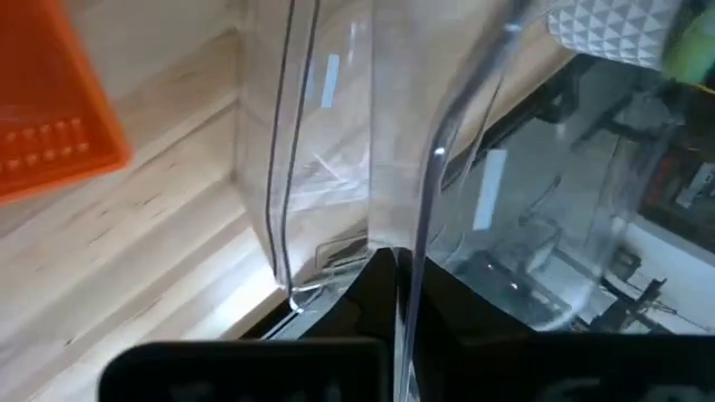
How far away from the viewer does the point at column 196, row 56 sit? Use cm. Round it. 24 cm
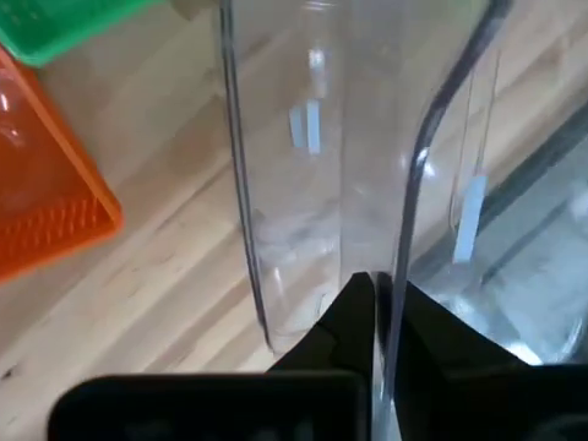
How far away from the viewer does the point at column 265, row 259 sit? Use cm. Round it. 39 cm
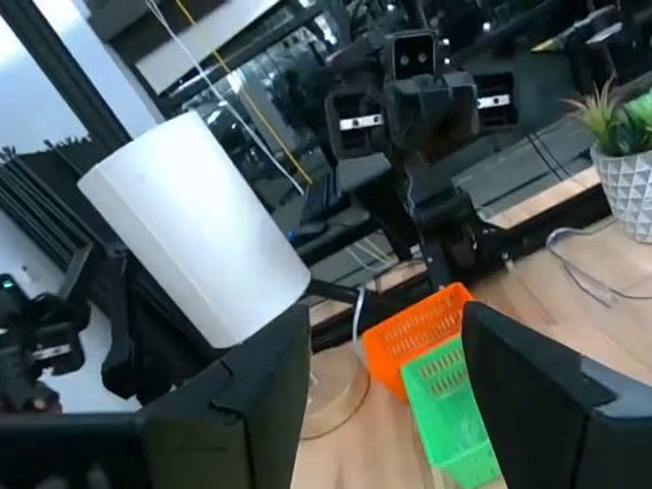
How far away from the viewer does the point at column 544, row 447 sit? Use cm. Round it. 7 cm
